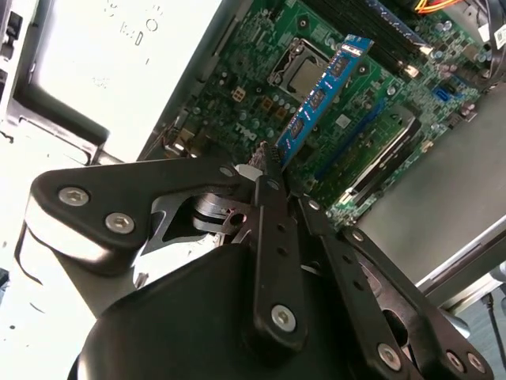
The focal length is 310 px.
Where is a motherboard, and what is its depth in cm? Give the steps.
Location: (405, 96)
Opposite edges: (232, 35), (434, 143)
Size in pixels = sqrt((434 - 232)^2 + (143 - 35)^2) = 229 px
Real size ≈ 24.4 cm
Distance from the camera = focal length * real size / size in pixels = 310 * 24.4 / 229 = 33.0 cm
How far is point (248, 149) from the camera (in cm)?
36.0
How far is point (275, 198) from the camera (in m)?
0.116
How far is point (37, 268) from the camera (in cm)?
7.7
